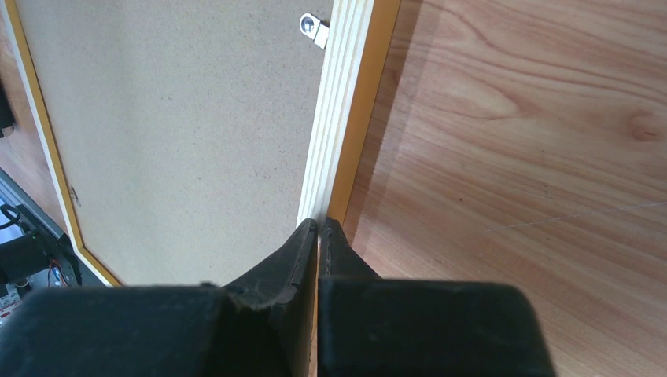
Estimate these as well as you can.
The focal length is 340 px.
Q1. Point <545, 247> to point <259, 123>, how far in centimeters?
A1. About 13.6 centimeters.

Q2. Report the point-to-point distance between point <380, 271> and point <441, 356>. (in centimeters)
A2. About 13.9 centimeters.

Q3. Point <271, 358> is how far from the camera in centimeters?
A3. About 6.0 centimeters.

